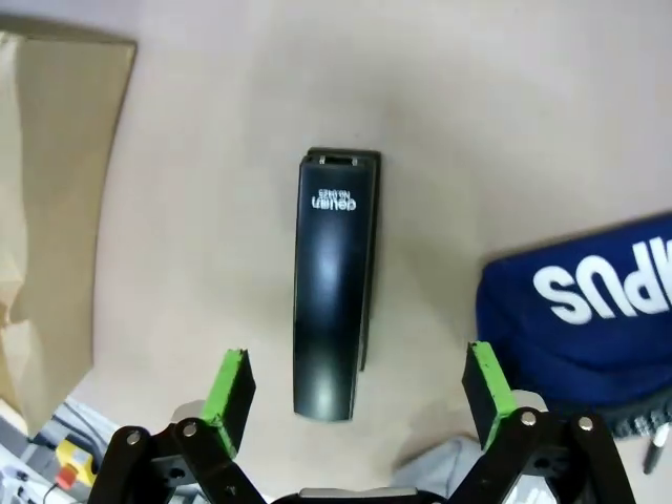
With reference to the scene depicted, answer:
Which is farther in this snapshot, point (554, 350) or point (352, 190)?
point (554, 350)

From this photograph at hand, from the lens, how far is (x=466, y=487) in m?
0.069

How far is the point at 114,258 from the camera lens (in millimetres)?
206

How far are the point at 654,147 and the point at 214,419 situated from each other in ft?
0.739

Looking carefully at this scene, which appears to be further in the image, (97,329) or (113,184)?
(97,329)

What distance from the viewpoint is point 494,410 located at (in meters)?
0.098

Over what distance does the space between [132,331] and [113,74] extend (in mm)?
162

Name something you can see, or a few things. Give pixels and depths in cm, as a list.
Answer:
- black plastic stapler (334, 285): 14.4 cm

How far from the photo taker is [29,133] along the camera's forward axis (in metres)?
0.108

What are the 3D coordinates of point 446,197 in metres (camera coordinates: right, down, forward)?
(0.050, -0.028, 0.168)

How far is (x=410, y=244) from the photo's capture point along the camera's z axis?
179 mm

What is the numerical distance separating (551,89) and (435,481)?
224mm

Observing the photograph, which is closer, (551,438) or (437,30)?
(551,438)

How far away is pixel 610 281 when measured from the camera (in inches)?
6.27

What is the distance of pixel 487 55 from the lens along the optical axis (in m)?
0.140

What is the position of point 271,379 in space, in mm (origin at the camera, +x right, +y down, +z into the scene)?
(-40, 74, 226)

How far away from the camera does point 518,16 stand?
0.130 meters

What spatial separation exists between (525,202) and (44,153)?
215 millimetres
